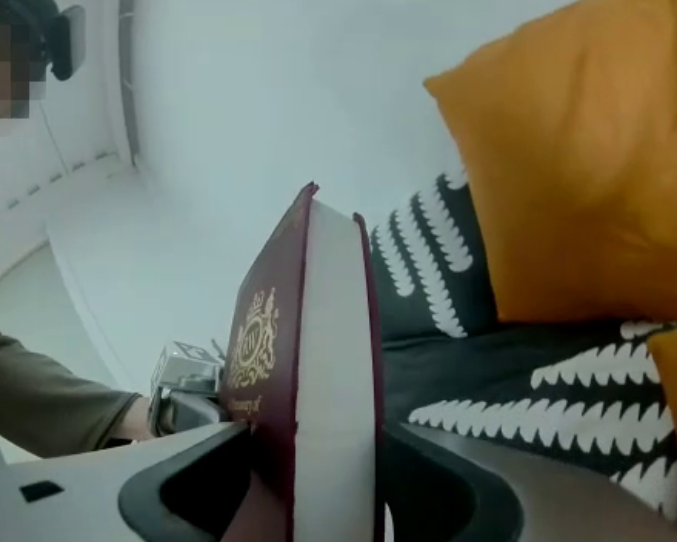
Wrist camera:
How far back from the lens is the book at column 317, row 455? 0.063 m
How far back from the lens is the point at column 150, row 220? 1.508 m
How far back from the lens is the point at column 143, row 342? 1.177 m
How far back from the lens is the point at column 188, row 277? 1.518 m
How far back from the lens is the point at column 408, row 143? 0.477 m
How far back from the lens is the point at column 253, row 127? 0.764 m
